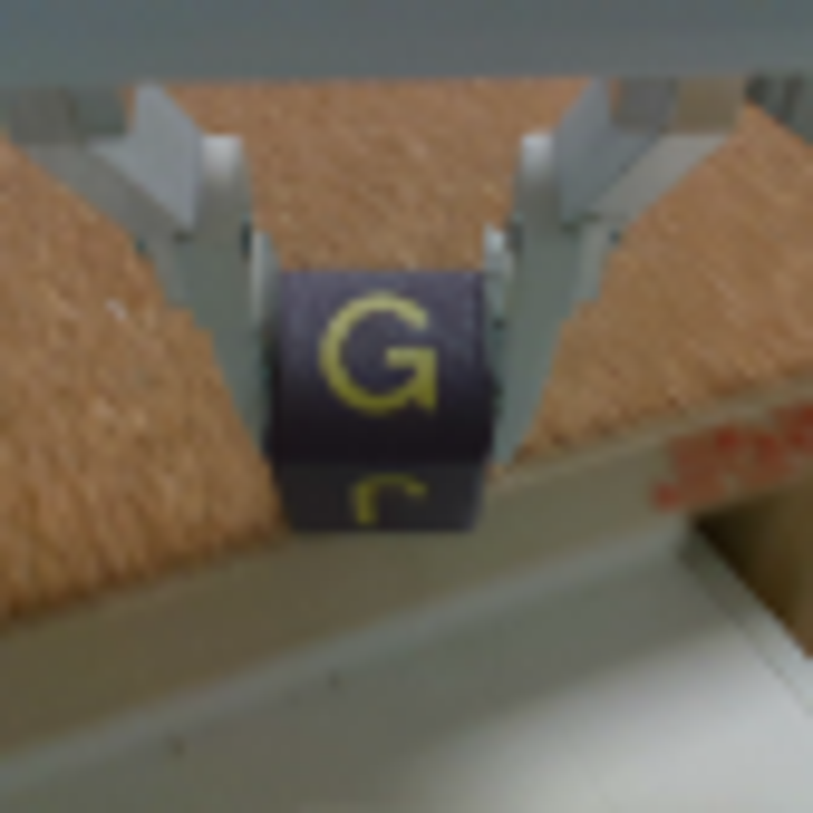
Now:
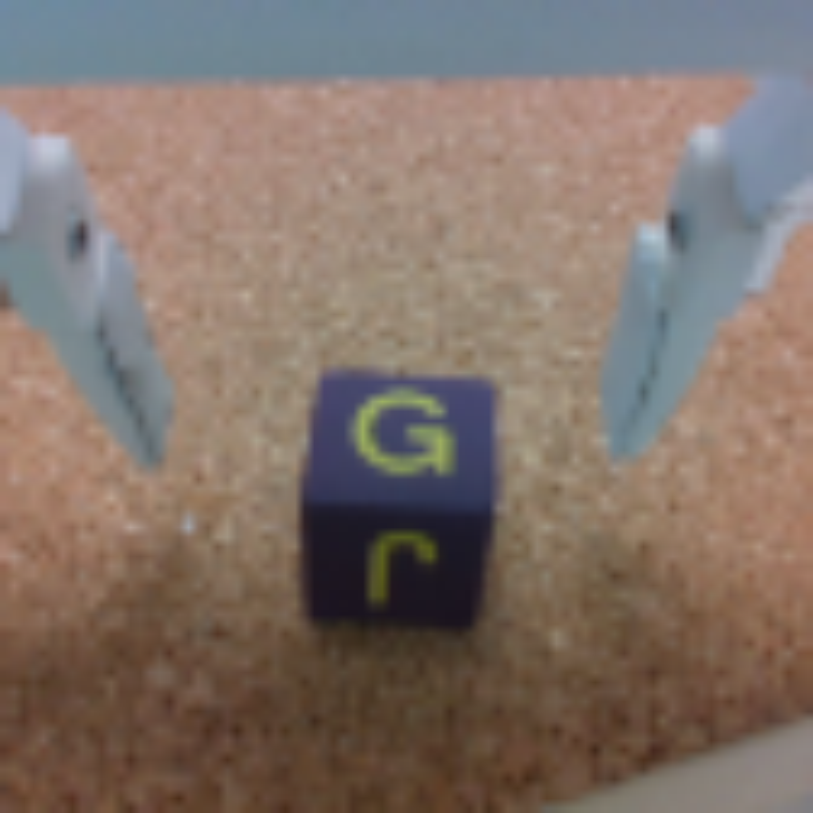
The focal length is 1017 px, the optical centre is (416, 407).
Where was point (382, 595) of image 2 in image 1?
moved
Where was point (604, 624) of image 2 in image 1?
hidden
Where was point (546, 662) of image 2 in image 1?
hidden
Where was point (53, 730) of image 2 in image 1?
[9, 445]
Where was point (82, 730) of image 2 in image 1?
[34, 444]
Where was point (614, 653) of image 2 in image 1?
hidden
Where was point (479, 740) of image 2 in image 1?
hidden
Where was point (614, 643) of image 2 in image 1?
hidden
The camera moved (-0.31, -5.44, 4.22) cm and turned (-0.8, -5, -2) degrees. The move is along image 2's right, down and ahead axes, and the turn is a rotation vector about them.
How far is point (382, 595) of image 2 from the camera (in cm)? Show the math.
In image 1: it moved, so can't triangulate
Depth by eye ~ 18.9 cm
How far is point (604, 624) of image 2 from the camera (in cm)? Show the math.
In image 1: hidden, so can't triangulate
Depth by eye ~ 20.1 cm
